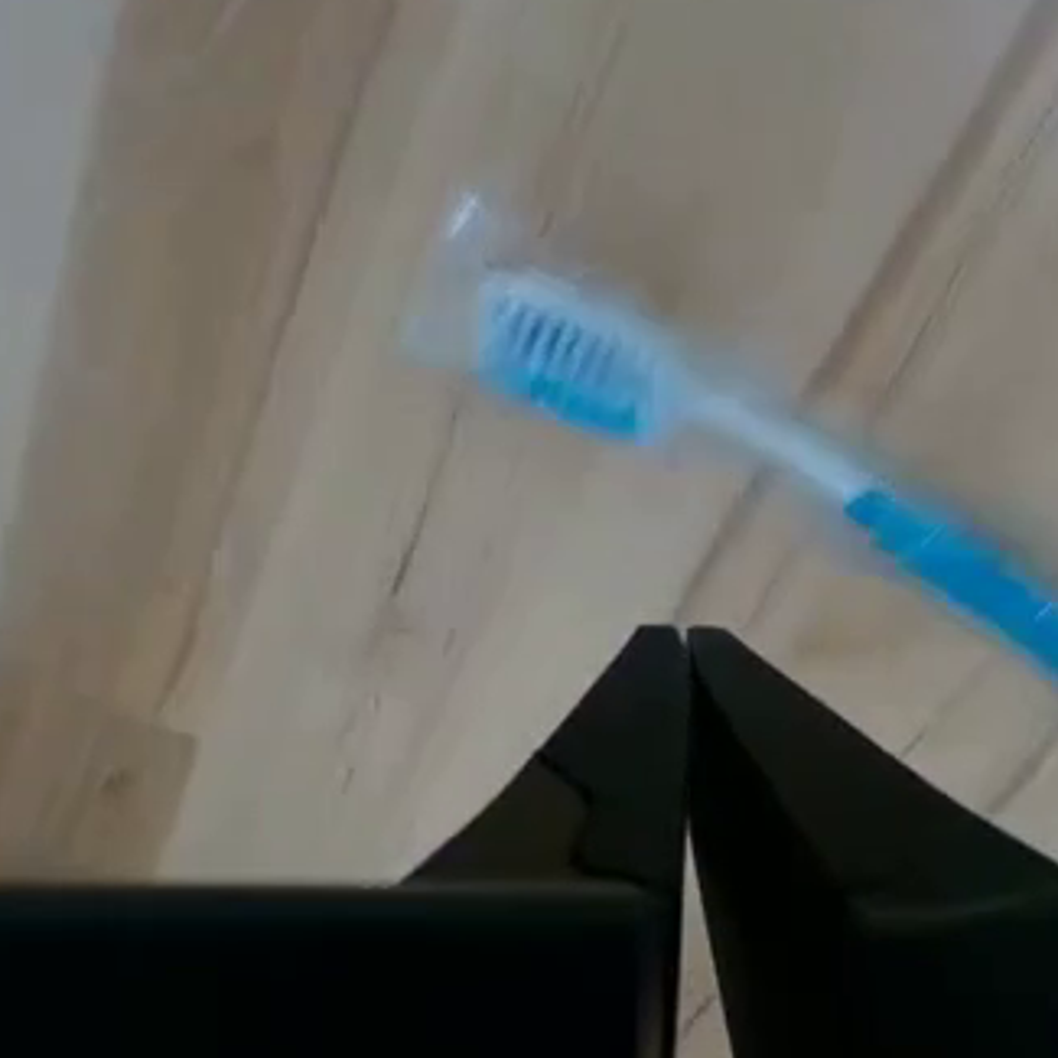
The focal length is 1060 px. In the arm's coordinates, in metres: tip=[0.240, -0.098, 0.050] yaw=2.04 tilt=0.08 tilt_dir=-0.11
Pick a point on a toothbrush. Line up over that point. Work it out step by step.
Toothbrush: at (571, 356)
Where the gripper would land: (668, 441)
Error right in the image ~ -0.015 m
Error up in the image ~ 0.018 m
Image right, in the arm's axes = (cos(yaw), sin(yaw)) = (cos(2.04), sin(2.04)) = (-0.452, 0.892)
Image up, in the arm's axes = (-sin(yaw), cos(yaw)) = (-0.892, -0.452)
Move = error right * image right + error up * image up = -0.015 * (-0.452, 0.892) + 0.018 * (-0.892, -0.452) = (-0.009, -0.022) m
New position = tip + move = (0.240, -0.098) + (-0.009, -0.022) = (0.231, -0.120) m
Distance to move = sqrt((-0.009)**2 + (-0.022)**2) = 0.024 m
Lined up already (within 0.02 m)? 0.024 >= 0.02, so no
